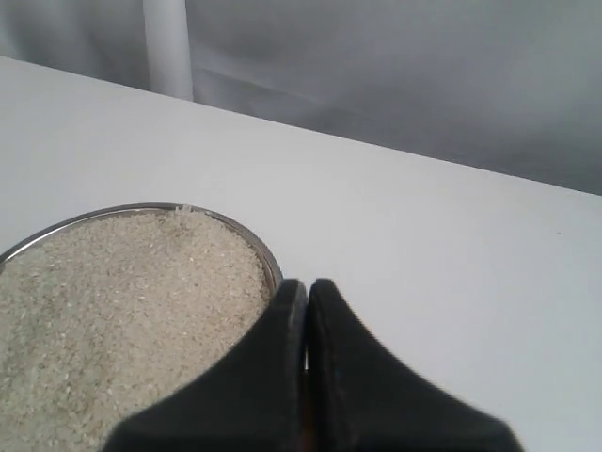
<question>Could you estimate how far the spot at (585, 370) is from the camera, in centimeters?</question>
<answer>approx. 34.4 cm</answer>
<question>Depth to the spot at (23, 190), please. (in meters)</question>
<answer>approx. 0.479 m</answer>
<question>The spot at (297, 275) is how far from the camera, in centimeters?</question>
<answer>approx. 40.5 cm</answer>
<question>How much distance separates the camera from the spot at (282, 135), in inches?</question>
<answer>approx. 23.1 in</answer>
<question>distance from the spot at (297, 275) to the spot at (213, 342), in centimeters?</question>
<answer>approx. 10.8 cm</answer>
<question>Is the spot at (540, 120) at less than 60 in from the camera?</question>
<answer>yes</answer>
